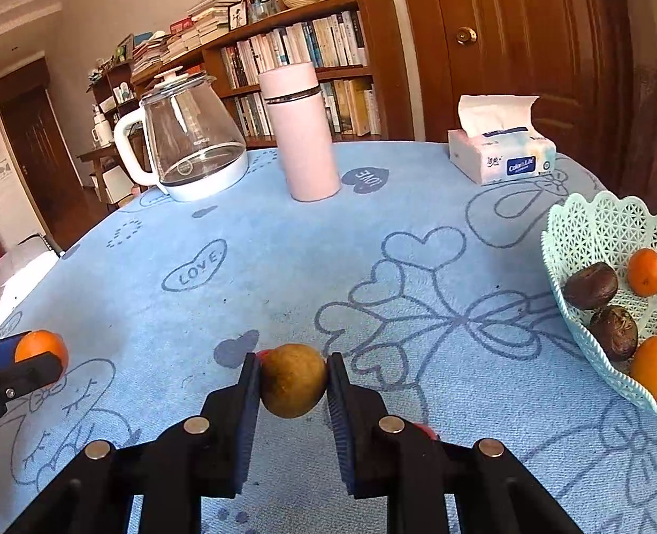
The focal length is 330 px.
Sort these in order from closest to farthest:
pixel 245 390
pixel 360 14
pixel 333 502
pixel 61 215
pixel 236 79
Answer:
pixel 245 390, pixel 333 502, pixel 360 14, pixel 236 79, pixel 61 215

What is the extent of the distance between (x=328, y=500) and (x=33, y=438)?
241mm

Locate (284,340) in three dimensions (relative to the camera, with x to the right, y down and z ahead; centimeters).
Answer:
(-3.1, 5.2, 22.8)

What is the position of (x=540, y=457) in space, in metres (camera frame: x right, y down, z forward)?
(0.118, 0.099, 0.128)

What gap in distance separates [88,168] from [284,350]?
4.744 m

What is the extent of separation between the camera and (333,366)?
4.33 inches

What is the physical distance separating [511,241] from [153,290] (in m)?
0.350

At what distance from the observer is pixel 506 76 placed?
864 millimetres

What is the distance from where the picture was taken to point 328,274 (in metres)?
0.277

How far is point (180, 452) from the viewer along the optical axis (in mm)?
62

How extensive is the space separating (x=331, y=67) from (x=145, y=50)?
1180 mm

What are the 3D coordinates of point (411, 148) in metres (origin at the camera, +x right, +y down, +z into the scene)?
(0.131, -0.183, 0.477)

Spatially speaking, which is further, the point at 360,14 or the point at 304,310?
the point at 360,14

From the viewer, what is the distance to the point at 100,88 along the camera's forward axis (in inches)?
78.46

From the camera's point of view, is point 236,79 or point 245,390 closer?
point 245,390

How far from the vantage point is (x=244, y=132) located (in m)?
1.480

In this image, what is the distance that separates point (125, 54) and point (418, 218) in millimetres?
2641

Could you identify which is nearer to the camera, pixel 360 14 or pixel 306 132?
pixel 306 132

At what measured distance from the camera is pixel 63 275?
0.353m

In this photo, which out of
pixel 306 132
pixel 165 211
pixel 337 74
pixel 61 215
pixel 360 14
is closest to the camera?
pixel 306 132

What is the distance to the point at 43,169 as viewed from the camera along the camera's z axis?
10.898 feet

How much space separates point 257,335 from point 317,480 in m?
0.119

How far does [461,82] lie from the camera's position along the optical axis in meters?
0.974
